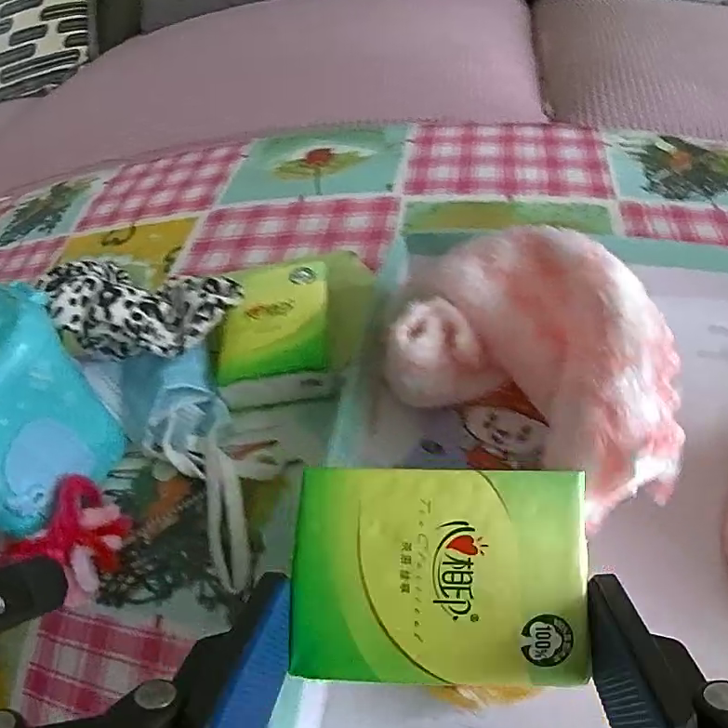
What would you say the width of the green tissue pack is? -> Approx. 60 mm.
Hey, which is nearer the camera, the green tissue pack or the mauve cover? -> The green tissue pack.
distance the mauve cover seen at (330, 66) and the green tissue pack seen at (439, 577) -> Approx. 507 mm.
